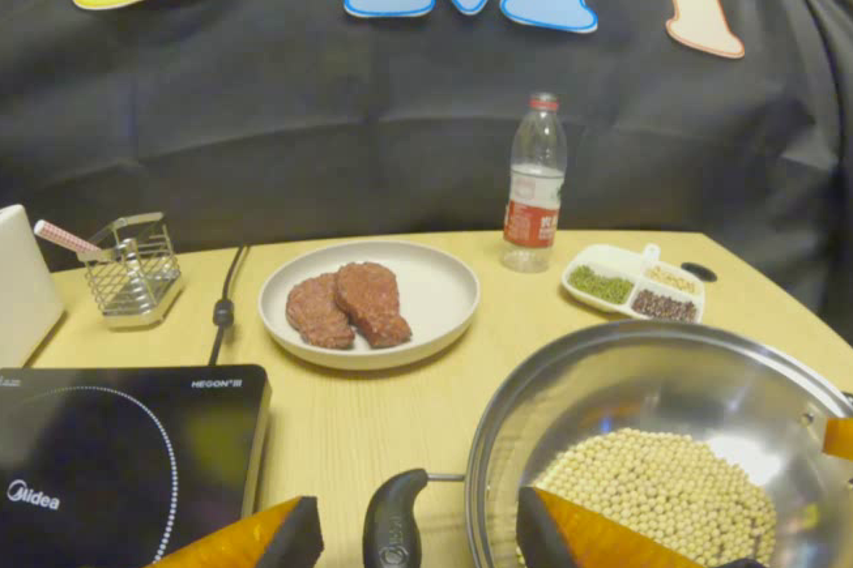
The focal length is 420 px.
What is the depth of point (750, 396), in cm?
22.6
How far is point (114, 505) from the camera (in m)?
0.16
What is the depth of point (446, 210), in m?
0.58
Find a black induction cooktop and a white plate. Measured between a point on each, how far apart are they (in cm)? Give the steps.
Black induction cooktop: pixel (99, 461), depth ≈ 18.7 cm
White plate: pixel (436, 278), depth ≈ 46.1 cm
Gap in the image plane ≈ 26.4 cm
Depth gap = 46.1 - 18.7 = 27.4 cm
Straight-line distance = sqrt(gap in the image plane^2 + depth gap^2) = sqrt(26.4^2 + 27.4^2) = 38.0 cm
